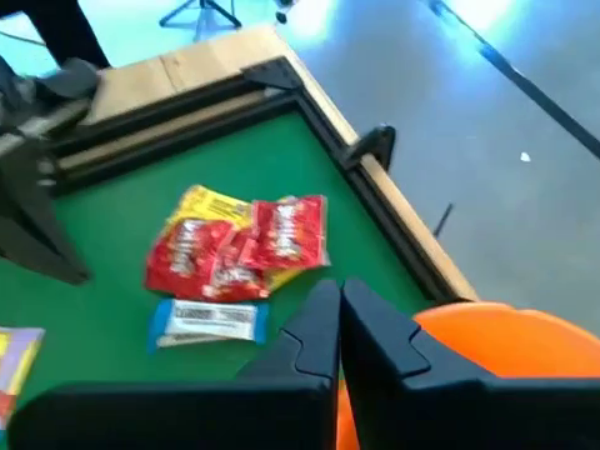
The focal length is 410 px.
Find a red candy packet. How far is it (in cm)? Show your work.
Position in the image: (289, 229)
Edge pixels: (253, 231), (325, 231)
Span in the image = 325 - 253 = 72 px
Physical span ≈ 6.9 cm
Depth = focal length · physical span / span in the image = 410 · 6.9 / 72 = 39.3 cm
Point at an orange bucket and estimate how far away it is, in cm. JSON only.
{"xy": [523, 343], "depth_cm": 22.9}
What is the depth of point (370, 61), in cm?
185.4
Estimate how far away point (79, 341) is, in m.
0.352
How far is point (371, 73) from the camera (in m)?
1.812
